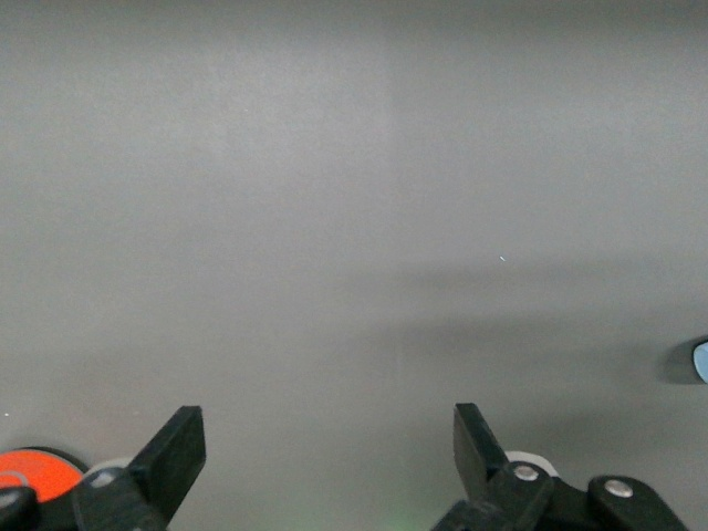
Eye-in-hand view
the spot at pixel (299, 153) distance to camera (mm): 522
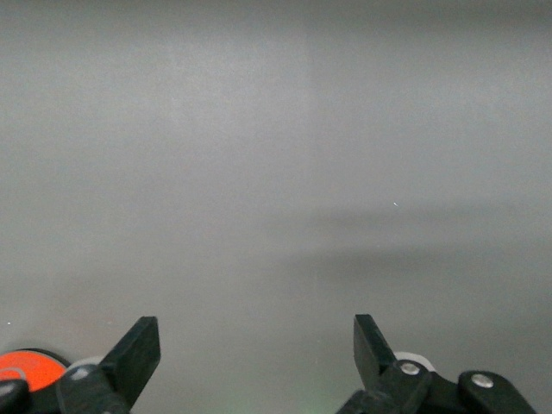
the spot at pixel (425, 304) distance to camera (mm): 590
